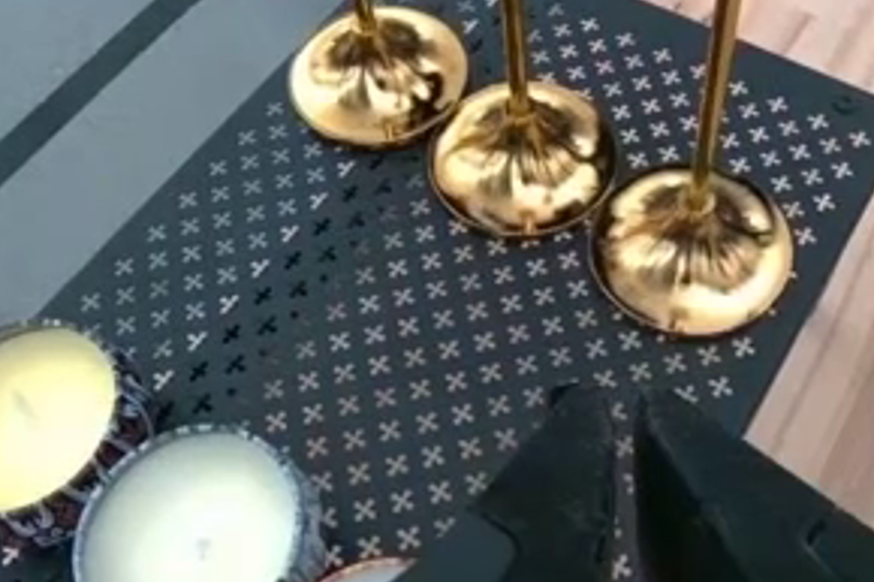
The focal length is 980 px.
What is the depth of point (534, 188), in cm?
33.3
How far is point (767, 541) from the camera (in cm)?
6.9
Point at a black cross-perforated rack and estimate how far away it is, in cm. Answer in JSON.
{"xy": [320, 318], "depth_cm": 32.1}
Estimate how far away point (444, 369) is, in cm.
31.0
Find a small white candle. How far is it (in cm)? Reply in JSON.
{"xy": [200, 550], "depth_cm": 24.7}
